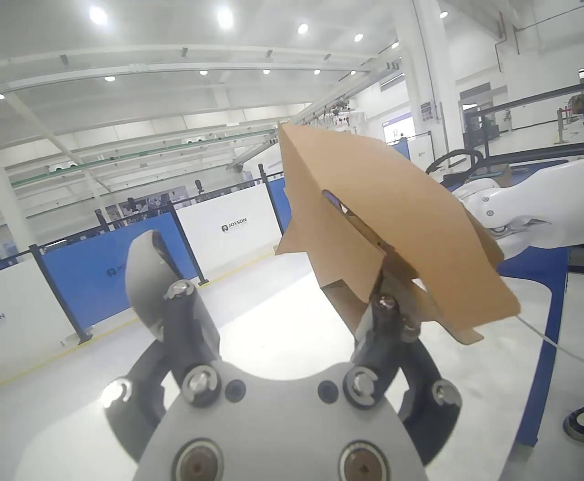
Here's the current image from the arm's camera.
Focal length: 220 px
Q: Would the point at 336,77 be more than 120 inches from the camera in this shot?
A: Yes.
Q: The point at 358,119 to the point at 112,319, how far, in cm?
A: About 725.7 centimetres.
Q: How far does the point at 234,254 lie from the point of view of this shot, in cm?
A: The depth is 341.9 centimetres.
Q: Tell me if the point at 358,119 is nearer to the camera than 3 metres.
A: No.
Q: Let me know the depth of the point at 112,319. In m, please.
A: It's roughly 2.713 metres from the lens.
